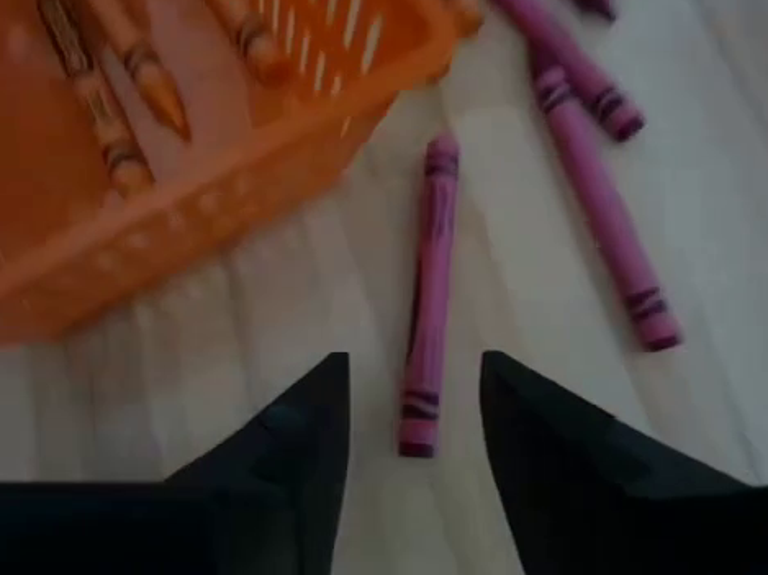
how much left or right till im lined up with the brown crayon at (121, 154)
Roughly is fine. 0.07 metres left.
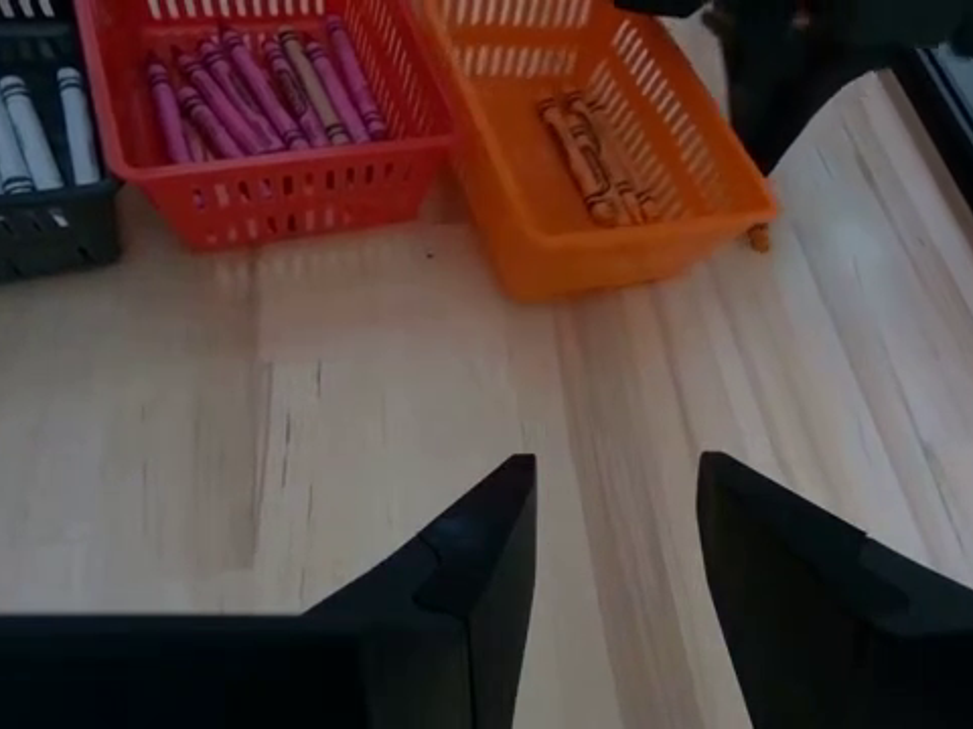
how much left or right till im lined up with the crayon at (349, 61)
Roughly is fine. 0.11 metres left.
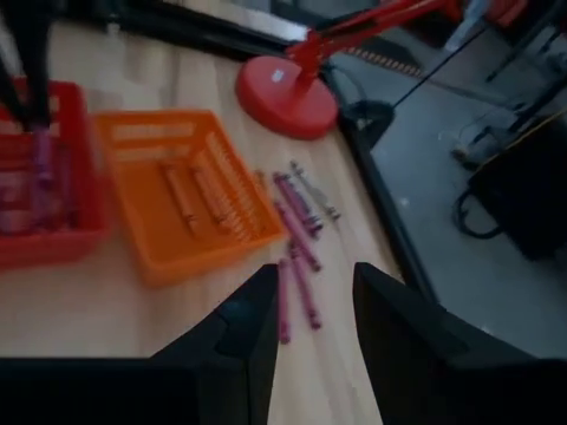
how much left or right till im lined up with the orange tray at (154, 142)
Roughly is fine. 0.13 metres left.
